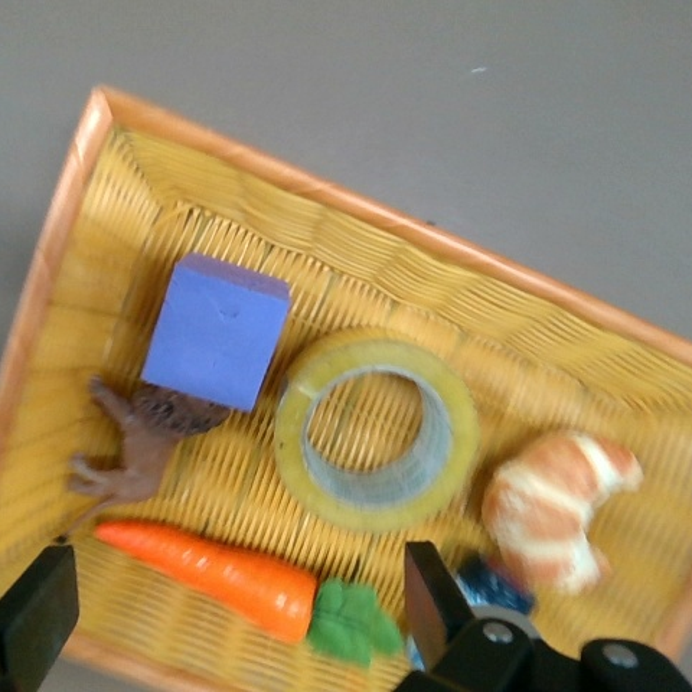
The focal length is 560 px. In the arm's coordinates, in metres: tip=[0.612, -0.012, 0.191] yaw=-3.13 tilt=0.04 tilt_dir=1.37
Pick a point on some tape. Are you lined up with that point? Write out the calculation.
Tape: at (388, 498)
Spot straight below the gripper: (260, 400)
Gap right in the image ≈ 0.073 m
Gap up in the image ≈ -0.049 m
Image right, in the arm's axes = (cos(yaw), sin(yaw)) = (cos(-3.13), sin(-3.13)) = (-1.000, -0.012)
Image up, in the arm's axes = (-sin(yaw), cos(yaw)) = (0.012, -1.000)
Move = gap right × image right + gap up × image up = 0.073 × (-1.000, -0.012) + (-0.049) × (0.012, -1.000) = (-0.074, 0.048) m
New position = tip + move = (0.612, -0.012) + (-0.074, 0.048) = (0.538, 0.036) m
Length of the move = √((-0.074)² + 0.048²) = 0.088 m
Lined up (within 0.02 m)? 0.088 ≥ 0.02, so no
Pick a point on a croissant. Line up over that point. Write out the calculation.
Croissant: at (542, 498)
Spot straight below the gripper: (260, 400)
Gap right in the image ≈ 0.159 m
Gap up in the image ≈ -0.049 m
Image right, in the arm's axes = (cos(yaw), sin(yaw)) = (cos(-3.13), sin(-3.13)) = (-1.000, -0.012)
Image up, in the arm's axes = (-sin(yaw), cos(yaw)) = (0.012, -1.000)
Move = gap right × image right + gap up × image up = 0.159 × (-1.000, -0.012) + (-0.049) × (0.012, -1.000) = (-0.160, 0.047) m
New position = tip + move = (0.612, -0.012) + (-0.160, 0.047) = (0.452, 0.035) m
Length of the move = √((-0.160)² + 0.047²) = 0.167 m
Already lined up (within 0.02 m)? 0.167 ≥ 0.02, so no
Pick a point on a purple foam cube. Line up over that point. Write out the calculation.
Purple foam cube: at (225, 310)
Spot straight below the gripper: (260, 400)
Gap right in the image ≈ -0.014 m
Gap up in the image ≈ 0.060 m
Image right, in the arm's axes = (cos(yaw), sin(yaw)) = (cos(-3.13), sin(-3.13)) = (-1.000, -0.012)
Image up, in the arm's axes = (-sin(yaw), cos(yaw)) = (0.012, -1.000)
Move = gap right × image right + gap up × image up = -0.014 × (-1.000, -0.012) + 0.060 × (0.012, -1.000) = (0.015, -0.060) m
New position = tip + move = (0.612, -0.012) + (0.015, -0.060) = (0.627, -0.072) m
Length of the move = √(0.015² + (-0.060)²) = 0.062 m
Already lined up (within 0.02 m)? 0.062 ≥ 0.02, so no
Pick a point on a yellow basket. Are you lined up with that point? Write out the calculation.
Yellow basket: at (154, 188)
Spot straight below the gripper: (260, 400)
Gap right in the image ≈ -0.055 m
Gap up in the image ≈ 0.125 m
Image right, in the arm's axes = (cos(yaw), sin(yaw)) = (cos(-3.13), sin(-3.13)) = (-1.000, -0.012)
Image up, in the arm's axes = (-sin(yaw), cos(yaw)) = (0.012, -1.000)
Move = gap right × image right + gap up × image up = -0.055 × (-1.000, -0.012) + 0.125 × (0.012, -1.000) = (0.057, -0.124) m
New position = tip + move = (0.612, -0.012) + (0.057, -0.124) = (0.669, -0.136) m
Length of the move = √(0.057² + (-0.124)²) = 0.136 m
Lined up (within 0.02 m)? 0.136 ≥ 0.02, so no
